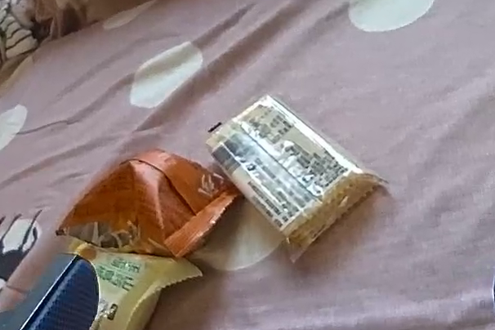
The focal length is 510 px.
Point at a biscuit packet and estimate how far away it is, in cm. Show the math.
Position in the image: (277, 159)
Edges: (248, 200), (321, 136)
Span in the image = √((321 − 248)² + (200 − 136)²) = 97 px
True span ≈ 5.3 cm
Depth = focal length × true span / span in the image = 510 × 5.3 / 97 = 27.9 cm
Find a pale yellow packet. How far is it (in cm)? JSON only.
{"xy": [131, 280], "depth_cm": 23.6}
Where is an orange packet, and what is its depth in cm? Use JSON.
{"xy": [159, 203], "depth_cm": 23.6}
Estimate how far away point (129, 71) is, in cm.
43.6
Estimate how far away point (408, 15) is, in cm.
35.2
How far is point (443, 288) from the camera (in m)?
0.20
